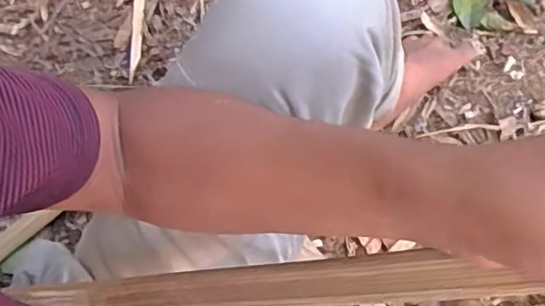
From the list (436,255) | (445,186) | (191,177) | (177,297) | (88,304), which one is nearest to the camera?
(445,186)

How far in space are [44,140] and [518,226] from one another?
216mm

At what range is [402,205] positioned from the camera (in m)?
0.238

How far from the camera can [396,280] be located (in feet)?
0.919

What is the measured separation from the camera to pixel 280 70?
339 millimetres

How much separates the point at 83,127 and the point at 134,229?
0.472ft

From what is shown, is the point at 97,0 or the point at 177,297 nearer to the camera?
the point at 177,297

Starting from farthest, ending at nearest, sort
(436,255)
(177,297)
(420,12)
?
(420,12) → (177,297) → (436,255)

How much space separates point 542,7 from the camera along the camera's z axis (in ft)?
2.756

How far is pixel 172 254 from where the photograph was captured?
41.4 centimetres

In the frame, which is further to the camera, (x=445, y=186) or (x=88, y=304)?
(x=88, y=304)

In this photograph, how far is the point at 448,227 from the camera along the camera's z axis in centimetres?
22.9

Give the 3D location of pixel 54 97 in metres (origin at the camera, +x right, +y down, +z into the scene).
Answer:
(-0.112, -0.028, 0.291)

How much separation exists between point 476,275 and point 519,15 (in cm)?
68.8

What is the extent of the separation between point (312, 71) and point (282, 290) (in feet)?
0.423

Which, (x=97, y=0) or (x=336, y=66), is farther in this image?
(x=97, y=0)

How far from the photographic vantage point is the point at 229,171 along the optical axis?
297 mm

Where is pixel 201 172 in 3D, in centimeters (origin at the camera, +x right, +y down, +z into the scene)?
(-3.8, 1.1, 30.7)

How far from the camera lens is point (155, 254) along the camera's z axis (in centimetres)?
41.7

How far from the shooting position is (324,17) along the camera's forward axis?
12.89 inches

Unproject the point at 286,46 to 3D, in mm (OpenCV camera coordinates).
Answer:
(9, -64, 334)

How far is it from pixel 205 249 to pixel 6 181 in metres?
0.173
